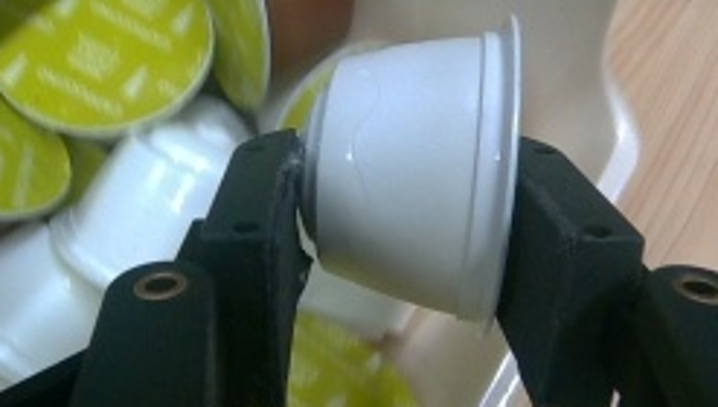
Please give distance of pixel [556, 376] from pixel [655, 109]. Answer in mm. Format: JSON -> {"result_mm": 166}
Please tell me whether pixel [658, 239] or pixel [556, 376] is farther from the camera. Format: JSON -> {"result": "pixel [658, 239]"}
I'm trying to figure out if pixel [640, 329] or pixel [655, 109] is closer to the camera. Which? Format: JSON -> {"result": "pixel [640, 329]"}
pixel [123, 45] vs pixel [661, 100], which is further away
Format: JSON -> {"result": "pixel [661, 100]"}
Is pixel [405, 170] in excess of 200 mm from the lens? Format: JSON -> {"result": false}
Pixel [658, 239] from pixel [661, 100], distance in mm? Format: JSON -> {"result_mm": 53}
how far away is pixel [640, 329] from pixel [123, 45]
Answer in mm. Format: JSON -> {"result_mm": 129}
